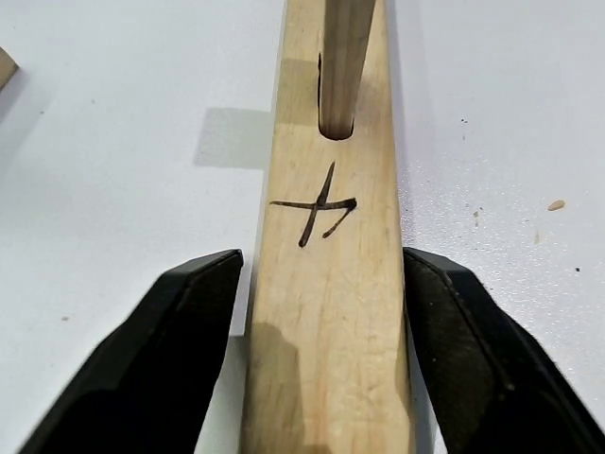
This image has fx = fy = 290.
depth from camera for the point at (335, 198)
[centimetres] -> Looks like 9.1 cm.
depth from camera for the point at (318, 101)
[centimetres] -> Looks like 10.2 cm.
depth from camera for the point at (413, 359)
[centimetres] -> Looks like 9.4 cm.
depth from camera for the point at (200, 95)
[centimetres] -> Looks like 12.6 cm.
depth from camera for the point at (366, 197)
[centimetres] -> Looks like 9.1 cm.
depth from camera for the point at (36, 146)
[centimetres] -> Looks like 11.5 cm.
